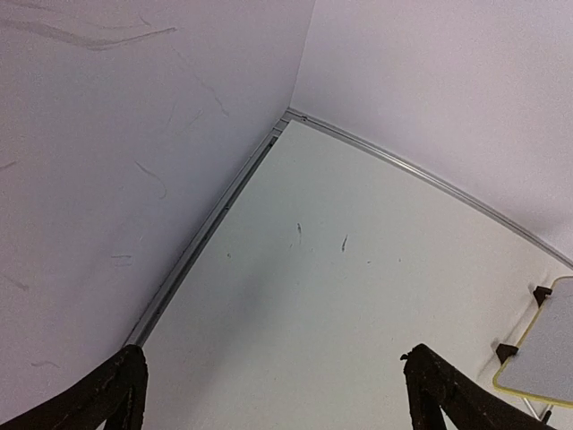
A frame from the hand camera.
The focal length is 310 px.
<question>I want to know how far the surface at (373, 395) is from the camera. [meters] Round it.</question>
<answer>0.29 meters</answer>
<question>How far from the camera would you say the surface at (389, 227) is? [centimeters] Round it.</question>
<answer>42 centimeters</answer>
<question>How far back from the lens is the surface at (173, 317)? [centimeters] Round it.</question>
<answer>31 centimeters</answer>
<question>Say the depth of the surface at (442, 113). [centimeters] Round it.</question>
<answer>44 centimeters</answer>
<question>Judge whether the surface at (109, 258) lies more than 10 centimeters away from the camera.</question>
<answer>Yes</answer>
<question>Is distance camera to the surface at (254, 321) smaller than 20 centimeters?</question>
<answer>No</answer>
